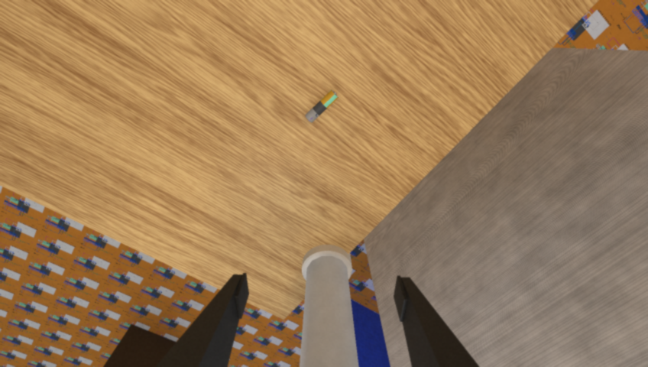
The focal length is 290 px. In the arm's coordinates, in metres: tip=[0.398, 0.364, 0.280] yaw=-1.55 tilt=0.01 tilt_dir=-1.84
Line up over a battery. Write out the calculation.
Battery: pixel (322, 105)
Where the gripper would land: (321, 120)
Offset right in the image ≈ 0.000 m
Offset up in the image ≈ 0.023 m
Image right, in the arm's axes = (cos(yaw), sin(yaw)) = (cos(-1.55), sin(-1.55)) = (0.021, -1.000)
Image up, in the arm's axes = (-sin(yaw), cos(yaw)) = (1.000, 0.021)
Move = offset right * image right + offset up * image up = 0.000 * (0.021, -1.000) + 0.023 * (1.000, 0.021) = (0.023, 0.000) m
Goal = tip + move = (0.398, 0.364) + (0.023, 0.000) = (0.421, 0.364) m
Distance to move = sqrt(0.023^2 + 0.000^2) = 0.023 m
Lined up to begin with (within 0.02 m)? 0.023 >= 0.02, so no
